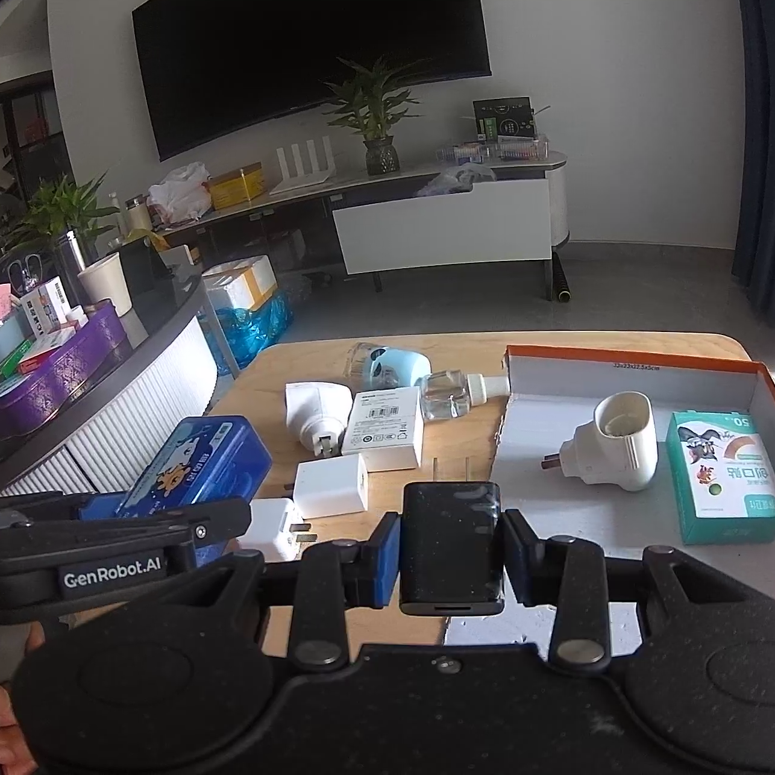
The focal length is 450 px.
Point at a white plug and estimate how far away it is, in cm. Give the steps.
Location: (314, 410)
Edges: (285, 419), (348, 419)
Apparent size = 348 - 285 = 63 px
Real size ≈ 5.1 cm
Distance = focal length · real size / apparent size = 450 · 5.1 / 63 = 36.4 cm
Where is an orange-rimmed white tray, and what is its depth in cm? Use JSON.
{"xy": [771, 383], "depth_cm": 28.5}
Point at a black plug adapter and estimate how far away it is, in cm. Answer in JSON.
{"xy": [451, 546], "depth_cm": 12.0}
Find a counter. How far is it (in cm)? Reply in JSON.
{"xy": [85, 401], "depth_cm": 41.8}
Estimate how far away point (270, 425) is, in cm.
40.5
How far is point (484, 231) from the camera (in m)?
1.120
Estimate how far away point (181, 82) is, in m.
1.148
